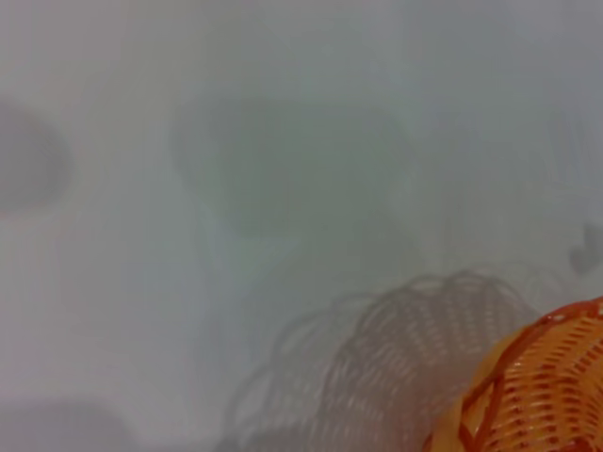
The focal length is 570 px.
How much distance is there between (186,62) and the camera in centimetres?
20.2

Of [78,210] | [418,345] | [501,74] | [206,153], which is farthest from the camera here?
[501,74]

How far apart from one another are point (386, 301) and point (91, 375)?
12.1 centimetres

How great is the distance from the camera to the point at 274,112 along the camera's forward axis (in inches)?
8.70

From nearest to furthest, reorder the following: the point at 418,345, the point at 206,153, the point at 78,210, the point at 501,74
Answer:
the point at 78,210 → the point at 206,153 → the point at 418,345 → the point at 501,74

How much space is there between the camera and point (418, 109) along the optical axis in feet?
0.902

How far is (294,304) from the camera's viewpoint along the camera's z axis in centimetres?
20.9

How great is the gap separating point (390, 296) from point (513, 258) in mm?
93

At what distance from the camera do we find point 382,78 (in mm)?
263

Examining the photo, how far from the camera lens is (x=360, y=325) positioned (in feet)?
0.740

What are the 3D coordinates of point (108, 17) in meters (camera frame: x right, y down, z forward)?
(-0.060, -0.068, 0.188)

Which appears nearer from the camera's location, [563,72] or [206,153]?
[206,153]

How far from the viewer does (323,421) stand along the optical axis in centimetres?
20.7

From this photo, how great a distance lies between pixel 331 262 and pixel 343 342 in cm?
3.1

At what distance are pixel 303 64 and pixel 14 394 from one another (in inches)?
6.24

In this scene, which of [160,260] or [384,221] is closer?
[160,260]

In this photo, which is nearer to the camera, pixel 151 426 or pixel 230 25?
pixel 151 426

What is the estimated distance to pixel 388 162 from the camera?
25.5 cm

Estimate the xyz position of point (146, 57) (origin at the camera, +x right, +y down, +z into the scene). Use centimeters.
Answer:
(-5.0, -5.7, 19.3)

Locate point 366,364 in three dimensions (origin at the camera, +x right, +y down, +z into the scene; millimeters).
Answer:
(28, 53, 224)

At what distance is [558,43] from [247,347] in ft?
1.000

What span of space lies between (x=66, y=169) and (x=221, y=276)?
2.32 inches

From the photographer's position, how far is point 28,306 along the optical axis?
0.156 meters
